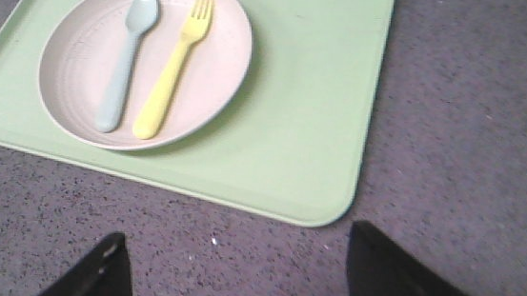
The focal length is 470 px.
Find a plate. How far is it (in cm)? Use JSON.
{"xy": [80, 54], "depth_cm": 47.4}
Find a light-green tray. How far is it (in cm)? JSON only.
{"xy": [279, 154], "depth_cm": 38.1}
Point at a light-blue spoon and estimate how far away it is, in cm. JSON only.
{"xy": [142, 16], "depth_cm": 48.1}
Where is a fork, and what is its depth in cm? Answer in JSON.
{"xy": [148, 123], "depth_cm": 40.7}
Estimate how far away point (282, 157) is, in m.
0.379
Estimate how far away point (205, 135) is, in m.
0.402
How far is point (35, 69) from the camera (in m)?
0.475
